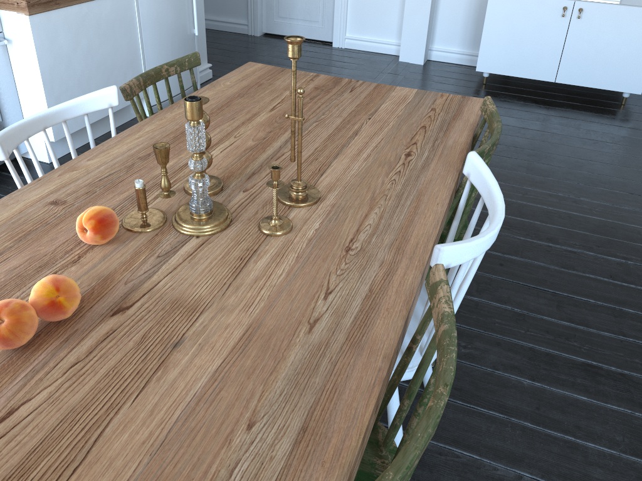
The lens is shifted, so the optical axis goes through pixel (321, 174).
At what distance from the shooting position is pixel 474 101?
2.08 metres

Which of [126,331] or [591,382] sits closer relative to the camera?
[126,331]

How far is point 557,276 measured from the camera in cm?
232

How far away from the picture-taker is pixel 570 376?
1.85 m

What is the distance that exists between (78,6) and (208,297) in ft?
7.90

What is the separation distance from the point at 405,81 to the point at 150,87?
79.9 inches

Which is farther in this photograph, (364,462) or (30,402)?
(364,462)

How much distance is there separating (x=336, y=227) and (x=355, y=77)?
11.1 feet

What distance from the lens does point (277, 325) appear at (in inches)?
39.7

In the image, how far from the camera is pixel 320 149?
1.68 meters

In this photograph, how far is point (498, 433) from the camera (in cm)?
165

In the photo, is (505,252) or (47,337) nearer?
(47,337)

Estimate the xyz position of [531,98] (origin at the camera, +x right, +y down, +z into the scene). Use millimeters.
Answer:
(1634, -595, 4277)

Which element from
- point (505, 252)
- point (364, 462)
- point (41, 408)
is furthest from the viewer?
point (505, 252)

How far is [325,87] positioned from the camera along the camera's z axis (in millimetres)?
2176

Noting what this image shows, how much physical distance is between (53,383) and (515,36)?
4.09 meters

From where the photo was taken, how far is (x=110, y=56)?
10.5 ft

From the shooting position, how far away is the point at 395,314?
1.04 m

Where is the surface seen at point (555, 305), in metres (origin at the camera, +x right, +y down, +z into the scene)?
(0.92, 0.51, 2.16)

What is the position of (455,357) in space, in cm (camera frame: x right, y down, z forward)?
(20, 27, 83)

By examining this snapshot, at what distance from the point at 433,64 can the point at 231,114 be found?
3435 millimetres

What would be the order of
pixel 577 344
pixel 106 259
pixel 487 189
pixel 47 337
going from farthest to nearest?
pixel 577 344
pixel 487 189
pixel 106 259
pixel 47 337

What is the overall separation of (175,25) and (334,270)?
2979mm
